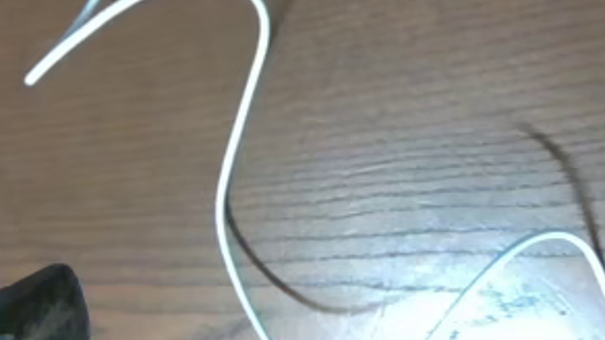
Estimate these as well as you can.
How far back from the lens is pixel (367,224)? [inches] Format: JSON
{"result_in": 10.6}
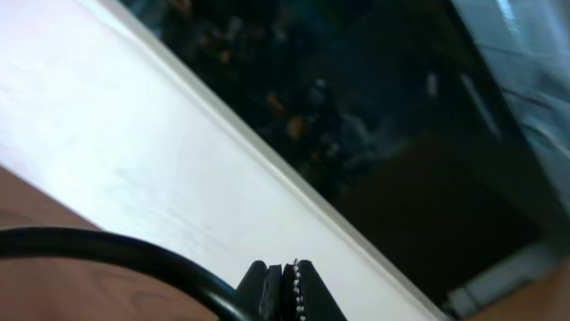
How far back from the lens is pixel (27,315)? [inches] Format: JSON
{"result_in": 19.1}
